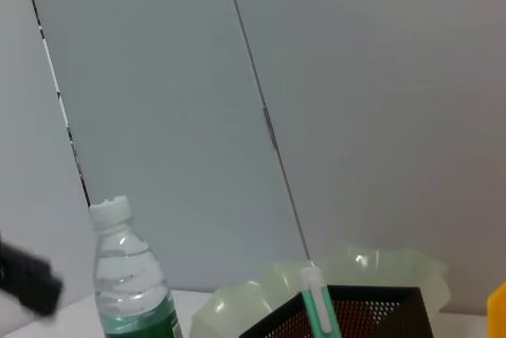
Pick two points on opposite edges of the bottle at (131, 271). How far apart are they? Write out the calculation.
Actual span ≈ 5.4 cm
Edges: (94, 282), (158, 265)
Span in the image = sqrt((158 - 94)^2 + (282 - 265)^2) = 66 px
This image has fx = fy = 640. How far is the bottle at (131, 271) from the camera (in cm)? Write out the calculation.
Distance = focal length * actual span / span in the image = 640 * 5.4 / 66 = 52.4 cm
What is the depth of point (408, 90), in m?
0.567
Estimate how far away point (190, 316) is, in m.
0.749
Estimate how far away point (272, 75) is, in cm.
67.7
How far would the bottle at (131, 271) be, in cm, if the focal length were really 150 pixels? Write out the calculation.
Distance = focal length * actual span / span in the image = 150 * 5.4 / 66 = 12.3 cm
